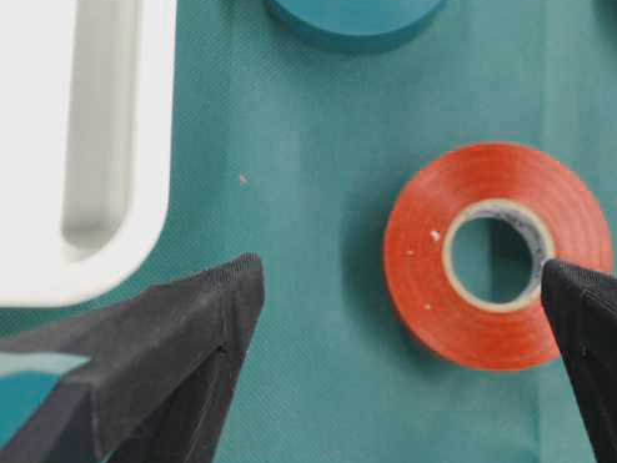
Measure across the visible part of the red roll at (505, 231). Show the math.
Real size ~ 7.5 cm
Endpoints: (433, 351), (550, 158)
Size in the image = sqrt((550 - 433)**2 + (351 - 158)**2) = 226 px
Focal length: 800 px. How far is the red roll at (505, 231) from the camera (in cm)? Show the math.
Depth = focal length * real size / size in the image = 800 * 7.5 / 226 = 26.5 cm
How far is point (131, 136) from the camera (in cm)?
23.0
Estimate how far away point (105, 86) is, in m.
0.268
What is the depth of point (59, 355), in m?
0.104
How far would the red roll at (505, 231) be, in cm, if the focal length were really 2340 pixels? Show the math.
Depth = focal length * real size / size in the image = 2340 * 7.5 / 226 = 77.7 cm
